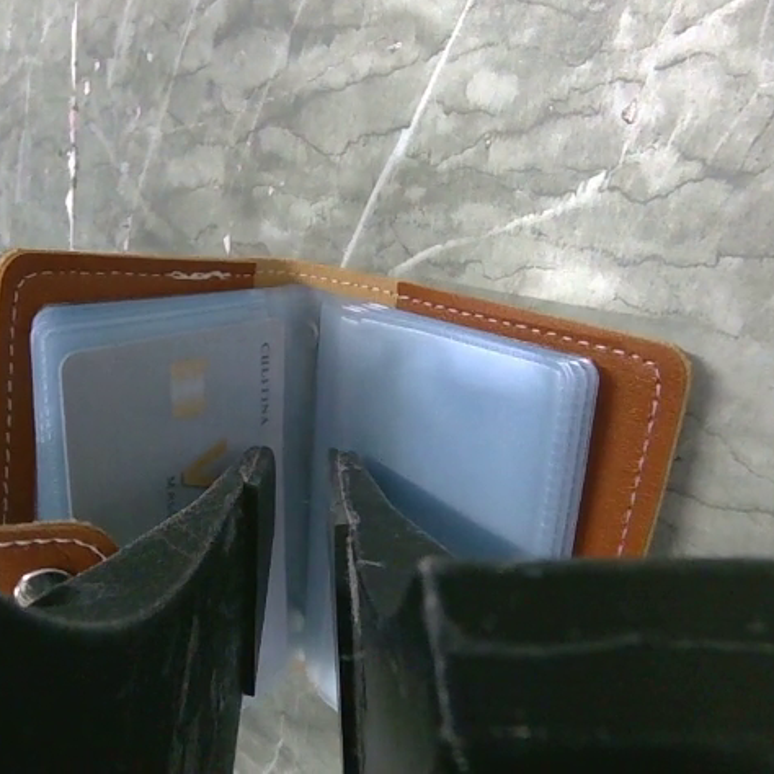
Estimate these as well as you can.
the pale VIP credit card @ column 173, row 399 horizontal side vs hand: left
depth to the pale VIP credit card @ column 173, row 399 (cm): 13.1
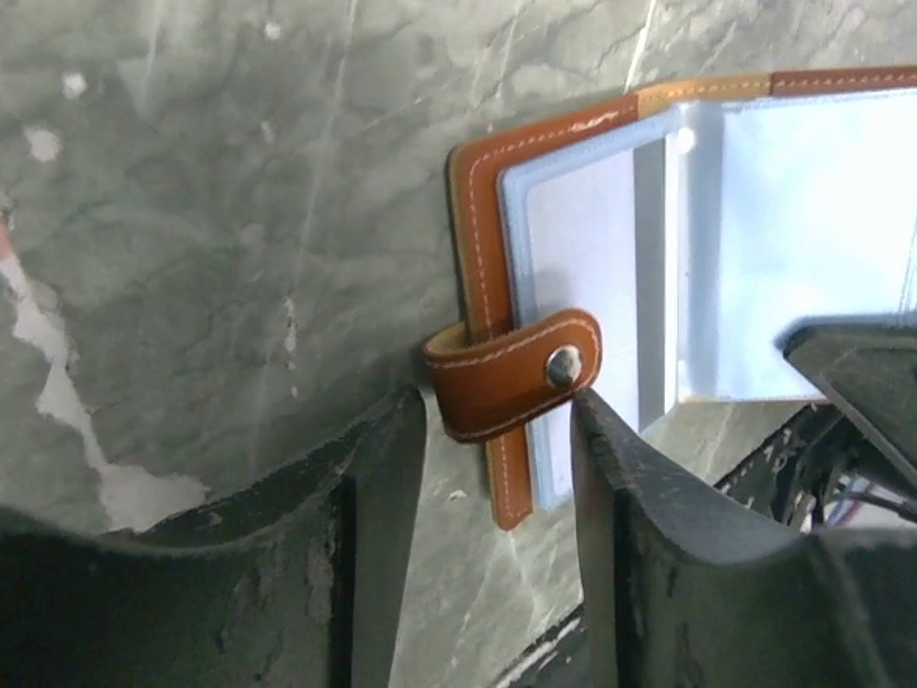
depth to the brown card holder @ column 488, row 354 (cm): 14.1
